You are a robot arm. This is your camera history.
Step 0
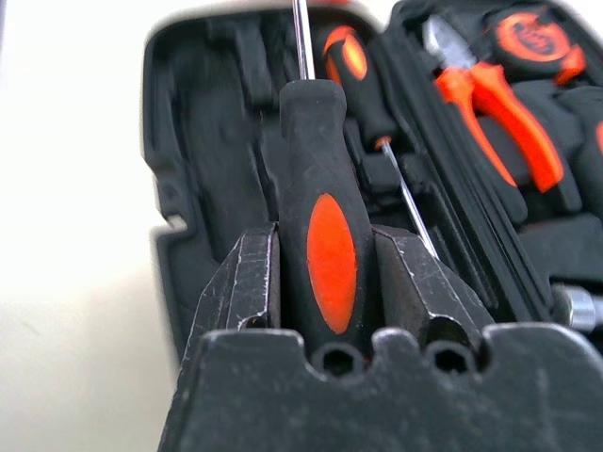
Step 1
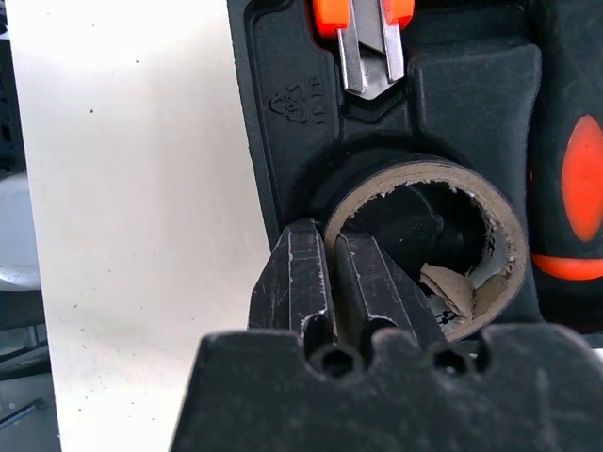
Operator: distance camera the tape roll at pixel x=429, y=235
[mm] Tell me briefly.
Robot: Somewhere near 103 mm.
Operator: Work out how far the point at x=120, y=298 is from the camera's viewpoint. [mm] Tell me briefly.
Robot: Its depth is about 140 mm.
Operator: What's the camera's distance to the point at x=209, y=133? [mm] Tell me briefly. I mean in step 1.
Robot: I'd say 131 mm.
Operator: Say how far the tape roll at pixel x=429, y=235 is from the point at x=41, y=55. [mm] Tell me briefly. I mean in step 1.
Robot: Approximately 147 mm.
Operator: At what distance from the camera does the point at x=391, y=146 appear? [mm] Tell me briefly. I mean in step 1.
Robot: Maybe 108 mm.
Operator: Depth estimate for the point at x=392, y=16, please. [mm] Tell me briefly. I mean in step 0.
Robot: Looks like 242 mm.
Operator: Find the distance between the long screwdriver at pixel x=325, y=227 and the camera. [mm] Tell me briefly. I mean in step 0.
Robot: The camera is 83 mm from the long screwdriver at pixel x=325, y=227.
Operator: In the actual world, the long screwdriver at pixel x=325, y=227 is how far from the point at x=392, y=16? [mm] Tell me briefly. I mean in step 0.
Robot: I'd say 217 mm.
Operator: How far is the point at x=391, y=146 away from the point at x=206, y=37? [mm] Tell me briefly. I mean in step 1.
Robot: Best guess: 75 mm.
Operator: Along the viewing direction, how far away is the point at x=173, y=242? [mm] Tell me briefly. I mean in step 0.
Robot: 157 mm from the camera.
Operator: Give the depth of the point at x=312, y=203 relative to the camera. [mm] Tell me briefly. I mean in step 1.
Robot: That's 112 mm.
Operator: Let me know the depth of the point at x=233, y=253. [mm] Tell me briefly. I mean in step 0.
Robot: I'd say 77 mm.
